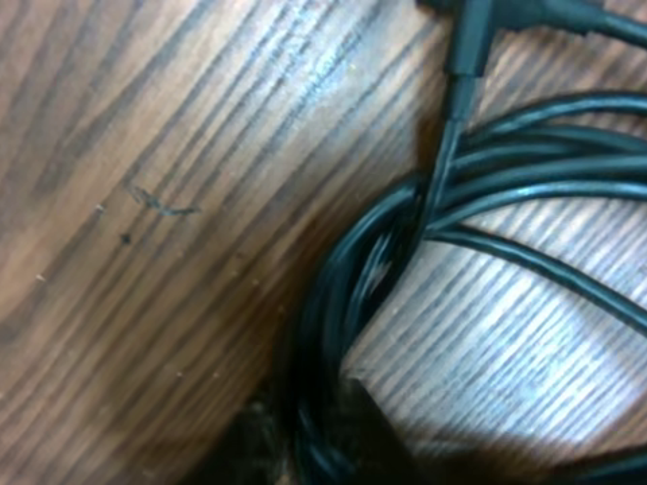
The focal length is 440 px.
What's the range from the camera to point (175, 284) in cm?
10.8
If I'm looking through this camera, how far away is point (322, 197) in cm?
10.3
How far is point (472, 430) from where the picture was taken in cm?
11.2
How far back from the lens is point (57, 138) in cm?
10.2
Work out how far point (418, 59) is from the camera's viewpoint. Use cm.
9.7
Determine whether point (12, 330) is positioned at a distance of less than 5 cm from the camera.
No.
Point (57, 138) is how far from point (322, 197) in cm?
6.5
